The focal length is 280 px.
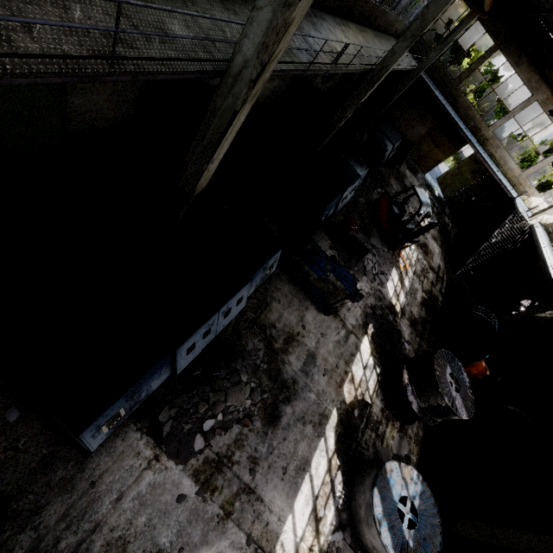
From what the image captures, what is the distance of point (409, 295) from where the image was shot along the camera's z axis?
13242 mm

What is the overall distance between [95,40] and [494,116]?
48.6m

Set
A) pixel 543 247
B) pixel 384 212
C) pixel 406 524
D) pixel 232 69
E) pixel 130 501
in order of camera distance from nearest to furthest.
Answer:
pixel 232 69 → pixel 130 501 → pixel 406 524 → pixel 384 212 → pixel 543 247

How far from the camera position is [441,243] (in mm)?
18797

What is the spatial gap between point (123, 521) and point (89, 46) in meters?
6.73

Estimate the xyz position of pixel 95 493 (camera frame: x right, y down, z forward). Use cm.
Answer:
(-294, 353, 450)

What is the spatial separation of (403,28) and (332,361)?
2215cm

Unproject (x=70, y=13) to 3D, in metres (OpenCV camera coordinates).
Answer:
(-2.28, -2.92, 3.06)

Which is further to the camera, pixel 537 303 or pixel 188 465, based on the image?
pixel 537 303

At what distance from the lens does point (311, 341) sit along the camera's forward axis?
27.9 feet

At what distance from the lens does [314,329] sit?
28.8ft

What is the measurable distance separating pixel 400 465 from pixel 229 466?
14.8 ft

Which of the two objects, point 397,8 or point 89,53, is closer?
point 89,53

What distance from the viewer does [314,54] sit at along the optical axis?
24.0ft

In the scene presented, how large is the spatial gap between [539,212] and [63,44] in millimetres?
24876

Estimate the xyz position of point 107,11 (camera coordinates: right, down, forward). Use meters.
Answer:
(-2.09, -3.28, 3.42)

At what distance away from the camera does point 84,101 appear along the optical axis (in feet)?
19.9

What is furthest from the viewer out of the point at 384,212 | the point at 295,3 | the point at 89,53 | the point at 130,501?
the point at 384,212

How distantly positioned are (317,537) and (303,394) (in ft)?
9.67

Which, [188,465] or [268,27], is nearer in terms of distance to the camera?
[268,27]

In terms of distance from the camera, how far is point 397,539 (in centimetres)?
615

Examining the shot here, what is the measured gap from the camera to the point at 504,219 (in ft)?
72.3

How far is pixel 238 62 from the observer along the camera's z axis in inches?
165
